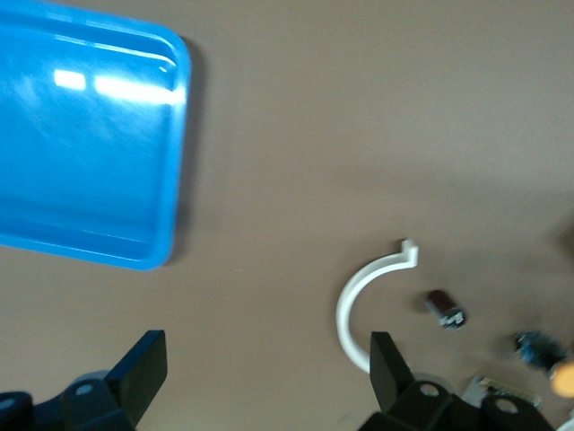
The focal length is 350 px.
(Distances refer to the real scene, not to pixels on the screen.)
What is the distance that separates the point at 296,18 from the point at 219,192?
0.205m

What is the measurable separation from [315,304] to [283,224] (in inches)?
4.39

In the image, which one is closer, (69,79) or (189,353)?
(69,79)

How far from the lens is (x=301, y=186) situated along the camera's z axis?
0.403m

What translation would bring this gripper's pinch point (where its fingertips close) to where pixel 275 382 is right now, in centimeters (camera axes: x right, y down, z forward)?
(-0.9, 15.9, 30.5)

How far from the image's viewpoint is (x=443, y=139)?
0.386 m

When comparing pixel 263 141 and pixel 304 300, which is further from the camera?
pixel 304 300

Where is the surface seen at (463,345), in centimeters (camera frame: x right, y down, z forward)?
(22.6, 16.4, 44.9)

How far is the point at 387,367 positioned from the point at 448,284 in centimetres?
34.8

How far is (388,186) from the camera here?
0.401 metres

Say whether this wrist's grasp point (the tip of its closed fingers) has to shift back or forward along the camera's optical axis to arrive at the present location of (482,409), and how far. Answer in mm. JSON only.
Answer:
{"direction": "back", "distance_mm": 67}

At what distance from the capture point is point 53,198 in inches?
16.31

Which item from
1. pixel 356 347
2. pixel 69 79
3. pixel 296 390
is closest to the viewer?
pixel 69 79

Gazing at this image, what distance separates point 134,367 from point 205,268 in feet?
1.035

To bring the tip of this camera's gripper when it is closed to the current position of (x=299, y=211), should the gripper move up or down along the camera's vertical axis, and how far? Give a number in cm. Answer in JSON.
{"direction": "up", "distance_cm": 7.2}

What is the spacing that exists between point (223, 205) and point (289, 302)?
5.77 inches

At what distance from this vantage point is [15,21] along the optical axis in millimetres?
359

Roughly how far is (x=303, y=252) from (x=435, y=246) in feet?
0.521

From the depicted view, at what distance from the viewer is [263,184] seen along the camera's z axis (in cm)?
40.4

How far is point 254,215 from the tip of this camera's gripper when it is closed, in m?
0.260

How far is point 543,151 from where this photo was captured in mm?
386

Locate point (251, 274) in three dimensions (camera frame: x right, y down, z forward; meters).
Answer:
(-0.047, 0.068, 0.432)

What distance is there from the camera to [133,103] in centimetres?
38.4

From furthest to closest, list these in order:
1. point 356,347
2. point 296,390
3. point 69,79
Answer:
point 296,390 > point 356,347 > point 69,79

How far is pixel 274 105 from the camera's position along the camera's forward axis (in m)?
0.382

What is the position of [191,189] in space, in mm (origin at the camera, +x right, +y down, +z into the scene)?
(-115, -36, 407)

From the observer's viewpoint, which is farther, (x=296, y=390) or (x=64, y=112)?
(x=296, y=390)
